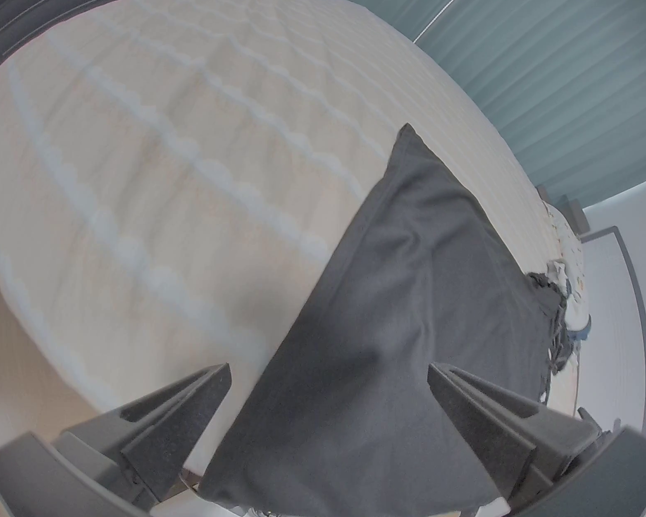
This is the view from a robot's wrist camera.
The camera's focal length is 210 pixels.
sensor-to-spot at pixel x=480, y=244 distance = 25.7 centimeters.
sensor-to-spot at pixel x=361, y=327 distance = 14.2 centimeters.
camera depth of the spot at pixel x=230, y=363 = 10.5 centimeters.
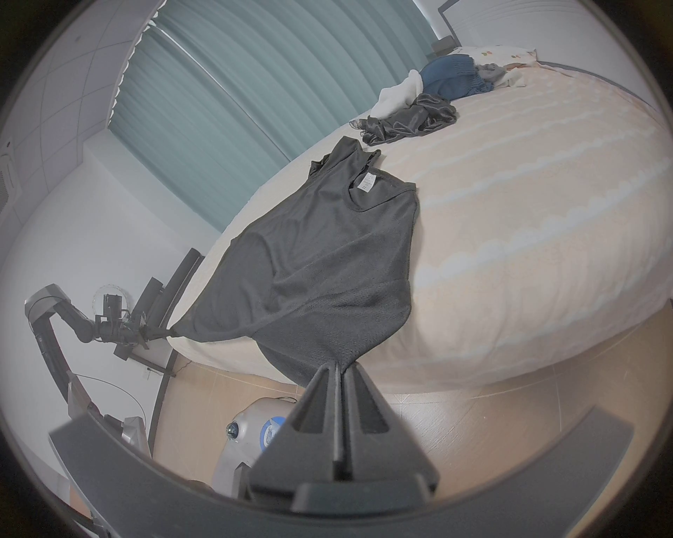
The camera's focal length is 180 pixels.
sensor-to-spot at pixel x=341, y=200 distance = 27.6 centimeters.
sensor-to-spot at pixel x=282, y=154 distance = 157.0 centimeters.
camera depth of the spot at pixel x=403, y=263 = 13.9 centimeters.
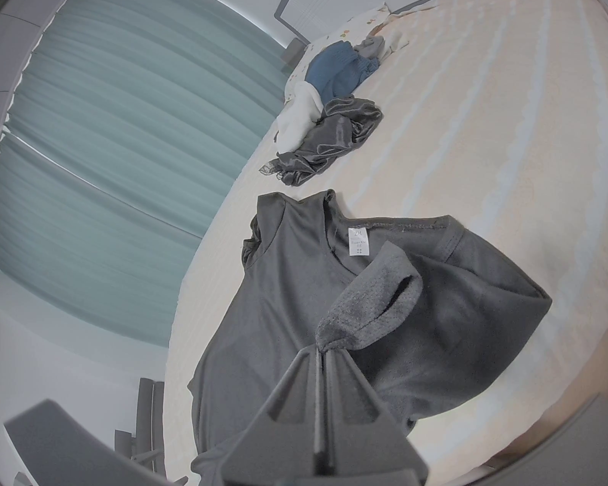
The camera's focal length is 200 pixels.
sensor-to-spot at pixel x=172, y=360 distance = 79.3 centimeters.
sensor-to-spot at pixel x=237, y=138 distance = 142.8 centimeters.
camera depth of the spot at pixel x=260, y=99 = 135.0 centimeters.
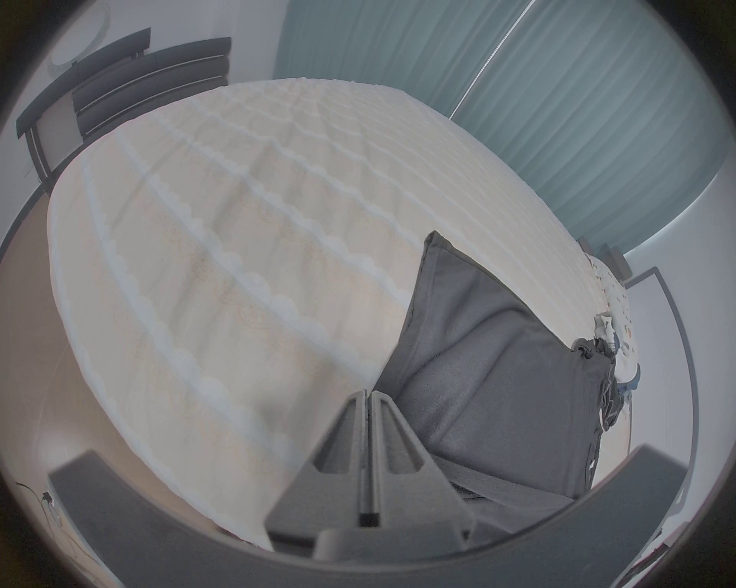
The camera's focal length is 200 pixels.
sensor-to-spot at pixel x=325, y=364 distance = 13.5 centimeters.
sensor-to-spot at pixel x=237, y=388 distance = 10.7 centimeters.
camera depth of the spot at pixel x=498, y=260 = 28.6 centimeters.
